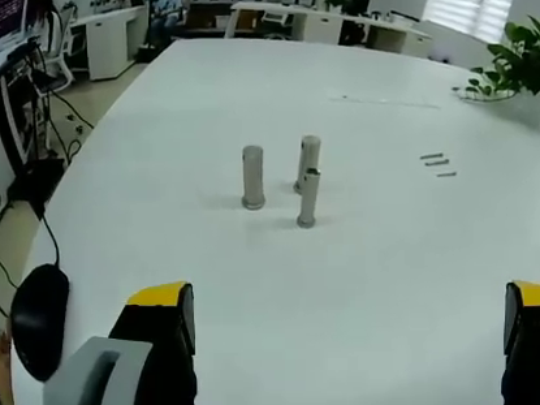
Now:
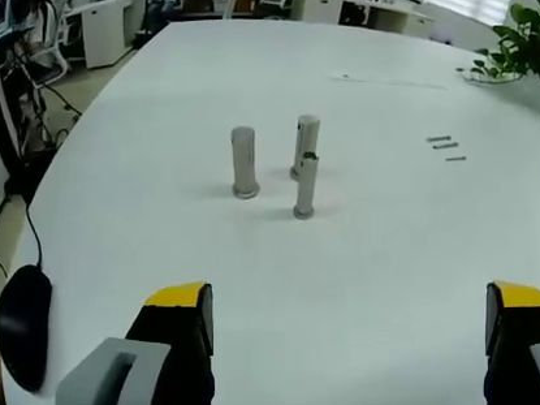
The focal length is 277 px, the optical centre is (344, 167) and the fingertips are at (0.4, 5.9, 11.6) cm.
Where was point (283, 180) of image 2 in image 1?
[287, 193]
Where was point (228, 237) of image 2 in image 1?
[236, 244]
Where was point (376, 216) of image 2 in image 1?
[373, 227]
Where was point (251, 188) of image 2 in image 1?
[259, 200]
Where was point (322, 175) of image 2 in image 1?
[323, 188]
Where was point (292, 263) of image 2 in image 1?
[295, 267]
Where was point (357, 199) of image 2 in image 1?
[355, 211]
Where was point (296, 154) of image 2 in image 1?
[299, 170]
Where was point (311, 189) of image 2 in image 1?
[313, 201]
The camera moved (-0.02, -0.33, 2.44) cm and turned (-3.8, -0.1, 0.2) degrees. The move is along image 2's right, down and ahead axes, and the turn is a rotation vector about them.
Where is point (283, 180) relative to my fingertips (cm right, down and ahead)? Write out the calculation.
In image 1: (287, 193)
Lens distortion: small
Without the rotation = (287, 193) rotated by (3.8, 0.1, -0.2) degrees = (288, 175)
Parallax in x = 288 - 283 = 5 px, too small to triangulate
Estimated depth: about 27.2 cm
Right of the camera: about -6.2 cm
Down from the camera: about 1.3 cm
From the fingertips = (right, down, depth) - fingertips = (-6.2, 1.3, 27.2) - (0.4, 5.9, 11.6) = (-6.6, -4.6, 15.6) cm
Between the fingers? no
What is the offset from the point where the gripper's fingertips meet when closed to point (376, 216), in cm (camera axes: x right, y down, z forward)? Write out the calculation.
In image 1: (373, 227)
Lens distortion: small
Without the rotation = (373, 227) rotated by (3.8, 0.1, -0.2) degrees = (373, 208)
Parallax in y = 208 - 216 = -8 px, too small to triangulate
Estimated depth: about 25.9 cm
Right of the camera = (x - centre x) * depth / focal length = (376 - 344) * 25.9 / 277 = 3.0 cm
Down from the camera = (y - centre y) * depth / focal length = (216 - 167) * 25.9 / 277 = 4.6 cm
From the fingertips = (right, down, depth) - fingertips = (3.0, 4.6, 25.9) - (0.4, 5.9, 11.6) = (2.6, -1.3, 14.3) cm
Between the fingers? no
